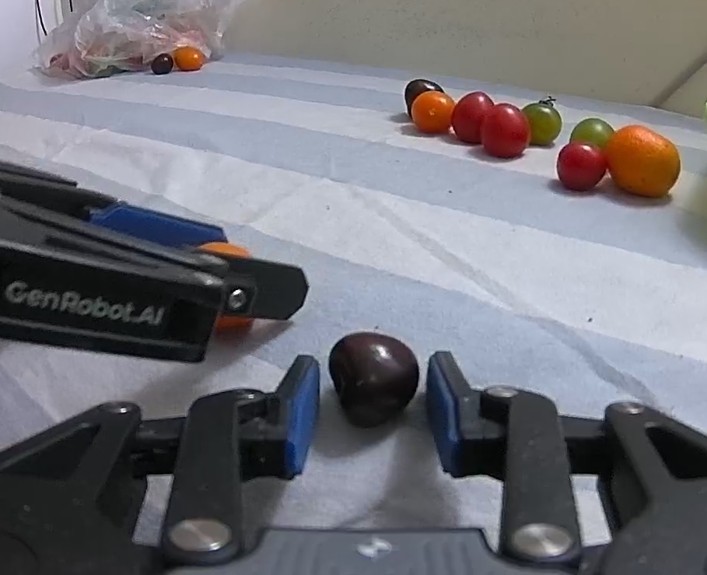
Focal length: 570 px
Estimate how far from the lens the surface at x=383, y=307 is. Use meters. I'd say 0.200 m.
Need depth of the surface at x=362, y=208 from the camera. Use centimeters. That's 26.4 cm.
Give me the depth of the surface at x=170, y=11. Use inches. 22.4 in.
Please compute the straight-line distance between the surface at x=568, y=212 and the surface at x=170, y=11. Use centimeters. They're about 51.8 cm apart.
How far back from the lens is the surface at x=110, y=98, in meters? 0.478 m.
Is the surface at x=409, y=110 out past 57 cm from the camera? no
